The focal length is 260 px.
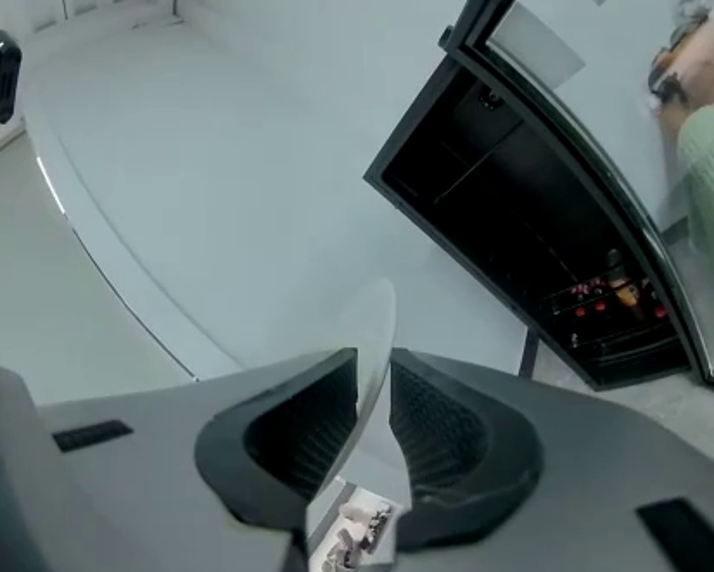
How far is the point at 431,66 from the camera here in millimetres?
584

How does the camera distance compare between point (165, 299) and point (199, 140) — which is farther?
point (199, 140)

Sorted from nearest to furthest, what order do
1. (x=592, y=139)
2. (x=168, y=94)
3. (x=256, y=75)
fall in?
(x=592, y=139) → (x=168, y=94) → (x=256, y=75)

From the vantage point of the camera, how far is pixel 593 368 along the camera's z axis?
61.9 cm

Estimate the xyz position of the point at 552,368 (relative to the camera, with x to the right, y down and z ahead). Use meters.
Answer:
(0.758, 0.364, 0.893)

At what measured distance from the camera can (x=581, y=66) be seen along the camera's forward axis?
0.161 meters

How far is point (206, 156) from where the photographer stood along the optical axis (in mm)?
745

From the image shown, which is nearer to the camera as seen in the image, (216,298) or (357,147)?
(216,298)

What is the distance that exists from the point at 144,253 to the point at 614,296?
50.38 inches

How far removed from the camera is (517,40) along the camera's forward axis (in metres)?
0.182

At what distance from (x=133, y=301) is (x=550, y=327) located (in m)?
1.072

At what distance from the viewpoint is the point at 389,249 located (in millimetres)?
898

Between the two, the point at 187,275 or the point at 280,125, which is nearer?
the point at 187,275

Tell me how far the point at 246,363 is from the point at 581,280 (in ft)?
3.218

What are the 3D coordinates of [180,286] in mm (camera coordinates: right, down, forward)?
(-461, 16, 628)

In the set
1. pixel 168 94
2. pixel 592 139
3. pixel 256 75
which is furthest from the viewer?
pixel 256 75

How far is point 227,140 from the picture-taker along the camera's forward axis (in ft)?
2.586

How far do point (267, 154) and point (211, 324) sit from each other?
1.956 feet

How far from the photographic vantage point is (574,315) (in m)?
0.646

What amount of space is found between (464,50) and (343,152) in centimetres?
79.8

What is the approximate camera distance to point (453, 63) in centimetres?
27.5

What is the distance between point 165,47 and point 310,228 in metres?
1.244

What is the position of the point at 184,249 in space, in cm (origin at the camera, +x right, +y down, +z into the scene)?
(-47.8, -8.2, 65.3)
